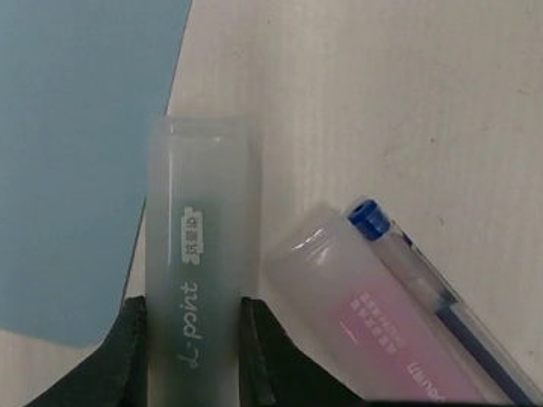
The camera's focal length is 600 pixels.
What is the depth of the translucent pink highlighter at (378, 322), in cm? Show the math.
Actual span ~ 2.4 cm
Endpoints: (336, 357), (410, 297)
Apparent span = sqrt((410 - 336)**2 + (357 - 297)**2) = 95 px
Depth = focal length * actual span / apparent span = 600 * 2.4 / 95 = 15.2 cm
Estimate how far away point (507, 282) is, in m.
0.155
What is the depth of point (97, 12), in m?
0.146
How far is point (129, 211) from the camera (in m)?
0.154
